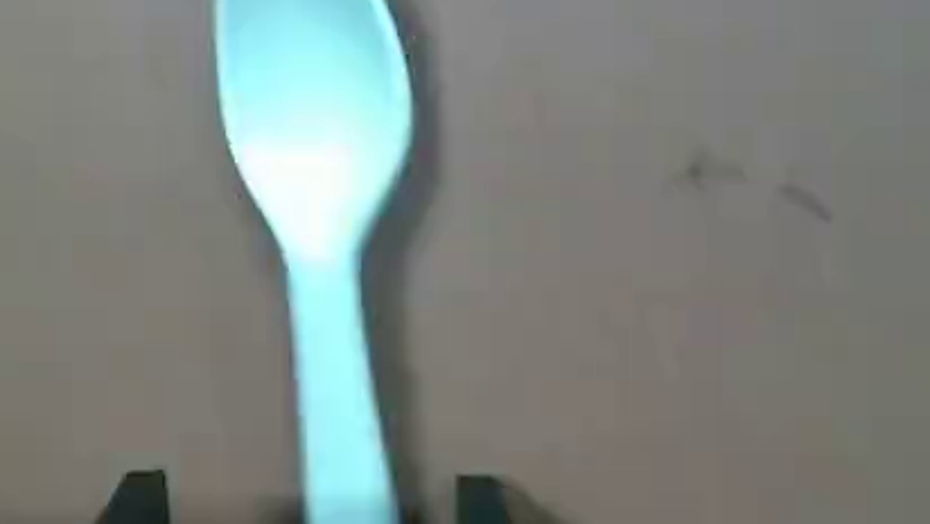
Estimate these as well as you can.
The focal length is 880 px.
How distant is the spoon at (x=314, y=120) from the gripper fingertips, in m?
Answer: About 0.070 metres straight-line.
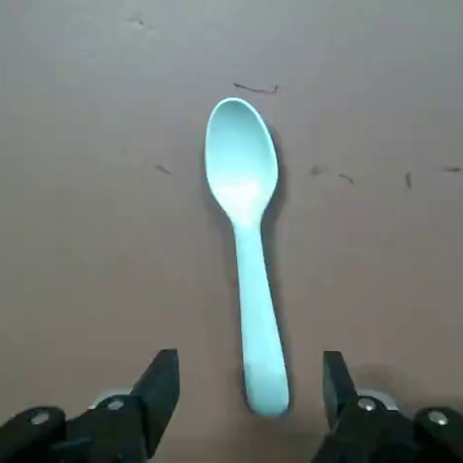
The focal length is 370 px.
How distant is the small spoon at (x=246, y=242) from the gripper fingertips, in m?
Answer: About 0.053 metres straight-line.
